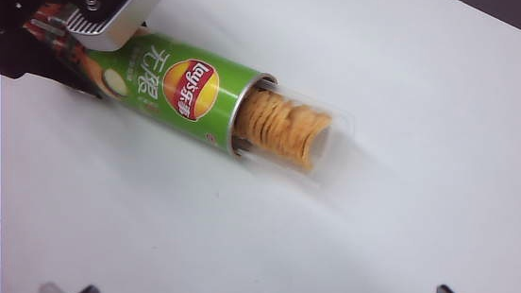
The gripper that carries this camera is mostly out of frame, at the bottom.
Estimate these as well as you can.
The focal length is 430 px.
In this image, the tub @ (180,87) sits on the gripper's left.
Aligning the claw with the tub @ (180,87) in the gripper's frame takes 9cm left and 6cm down.
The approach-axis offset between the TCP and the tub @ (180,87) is 21cm.
